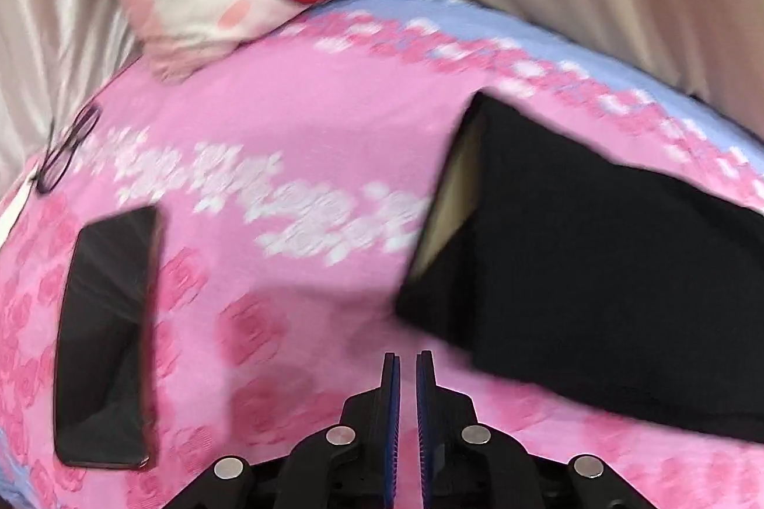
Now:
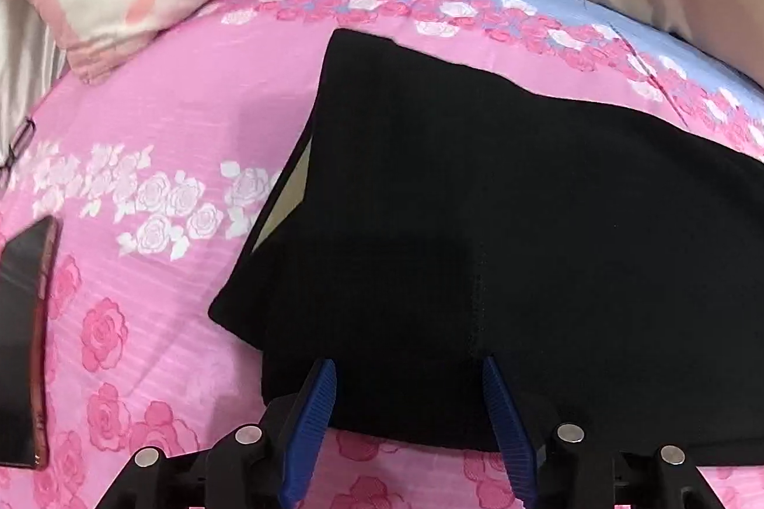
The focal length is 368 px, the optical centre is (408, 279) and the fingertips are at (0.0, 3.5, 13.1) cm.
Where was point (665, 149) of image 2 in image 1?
[686, 200]
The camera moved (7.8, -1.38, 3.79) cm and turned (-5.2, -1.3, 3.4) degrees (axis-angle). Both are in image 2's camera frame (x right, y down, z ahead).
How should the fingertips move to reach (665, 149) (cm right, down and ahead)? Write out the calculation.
Same point in image 1: (686, 200)
Lens distortion: too large to triangulate
Estimated depth ≈ 18.5 cm
Right of the camera ≈ 16.7 cm
Down from the camera ≈ -8.4 cm
Offset = (right, down, depth) - fingertips = (16.7, -8.4, 18.5) - (0.0, 3.5, 13.1) = (16.7, -11.9, 5.4) cm
Between the fingers? no
